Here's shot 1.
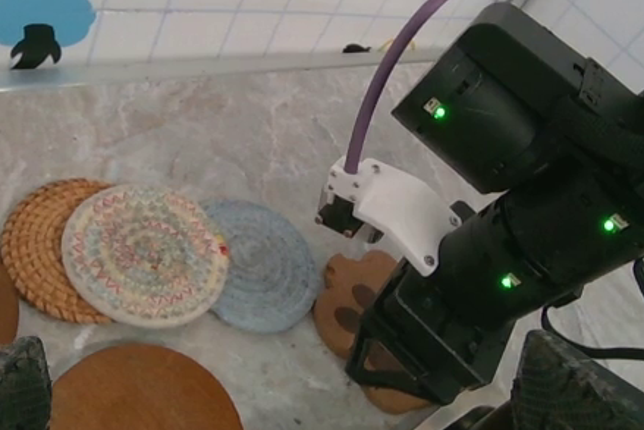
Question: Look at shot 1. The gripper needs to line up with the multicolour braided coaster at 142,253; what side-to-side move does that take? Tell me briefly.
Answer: Probably 8.5 centimetres to the left.

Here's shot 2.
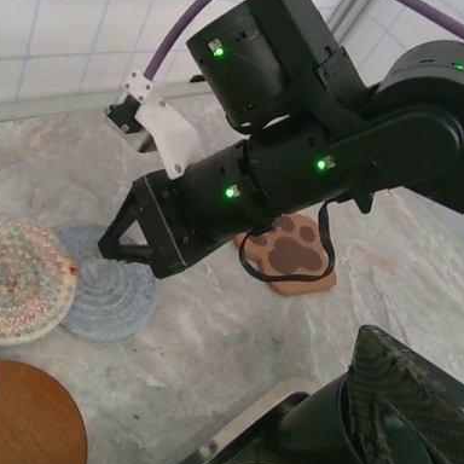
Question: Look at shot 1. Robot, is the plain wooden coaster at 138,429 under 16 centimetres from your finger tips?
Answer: No.

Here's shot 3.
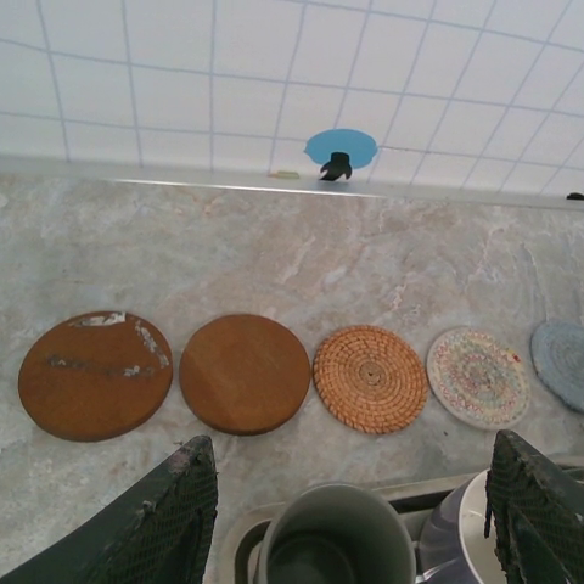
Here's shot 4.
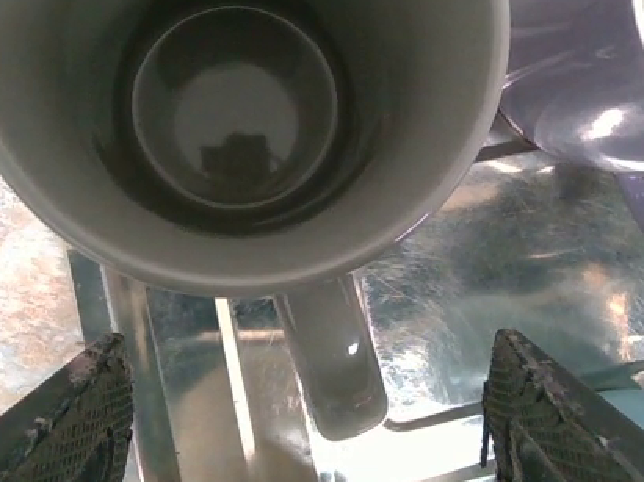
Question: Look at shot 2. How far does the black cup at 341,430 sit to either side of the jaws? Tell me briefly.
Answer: Roughly 9.9 centimetres to the right for the black cup at 341,430.

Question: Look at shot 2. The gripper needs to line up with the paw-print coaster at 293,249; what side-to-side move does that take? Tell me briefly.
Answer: 13.1 centimetres to the right, more or less.

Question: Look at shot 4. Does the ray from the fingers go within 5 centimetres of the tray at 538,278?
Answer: No.

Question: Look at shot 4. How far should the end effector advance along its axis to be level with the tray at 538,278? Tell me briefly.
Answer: 10.1 centimetres along the approach axis.

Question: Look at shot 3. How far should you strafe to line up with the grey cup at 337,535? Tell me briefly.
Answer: For the grey cup at 337,535: 0.8 centimetres to the left.

